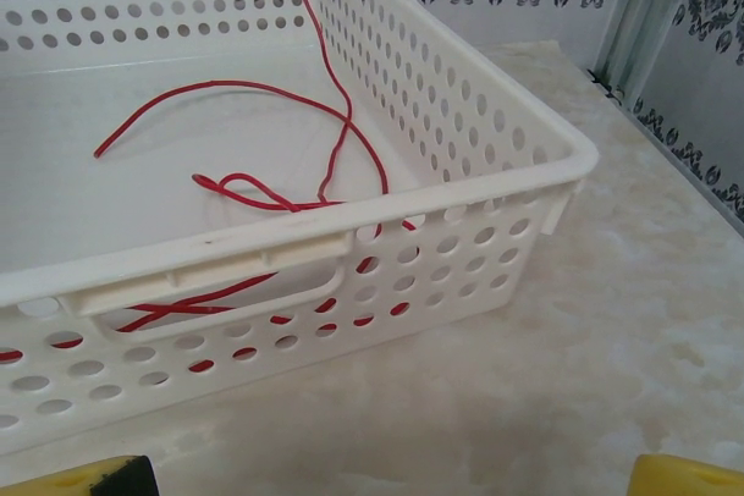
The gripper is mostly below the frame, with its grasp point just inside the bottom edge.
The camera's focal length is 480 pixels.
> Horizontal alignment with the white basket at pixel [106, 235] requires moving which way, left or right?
Left
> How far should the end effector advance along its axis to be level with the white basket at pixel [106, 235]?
0.154 m
